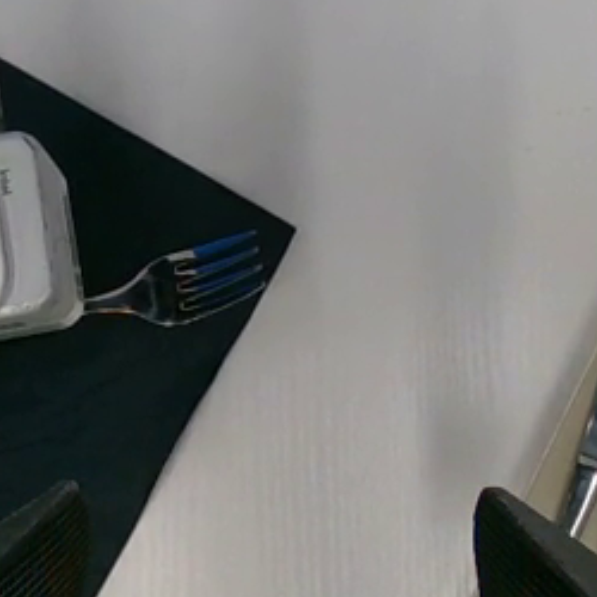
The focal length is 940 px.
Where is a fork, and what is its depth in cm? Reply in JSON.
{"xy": [180, 290], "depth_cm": 35.4}
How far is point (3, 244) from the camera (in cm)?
19.8
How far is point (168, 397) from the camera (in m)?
0.363
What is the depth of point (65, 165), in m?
0.374
